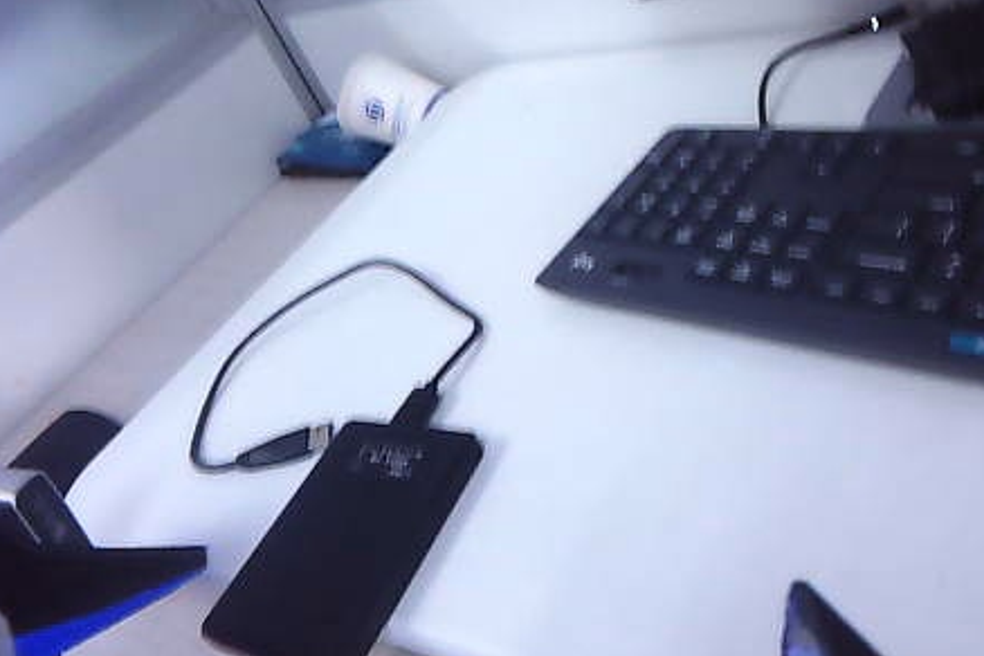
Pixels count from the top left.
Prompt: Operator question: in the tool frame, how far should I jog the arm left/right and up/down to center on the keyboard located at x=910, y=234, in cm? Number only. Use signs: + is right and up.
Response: [17.5, -15.0]

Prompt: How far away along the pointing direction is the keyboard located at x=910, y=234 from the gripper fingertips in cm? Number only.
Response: 29.9

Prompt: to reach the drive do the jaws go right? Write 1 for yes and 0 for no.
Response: 0

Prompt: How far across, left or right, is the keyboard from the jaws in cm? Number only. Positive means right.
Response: 17.5

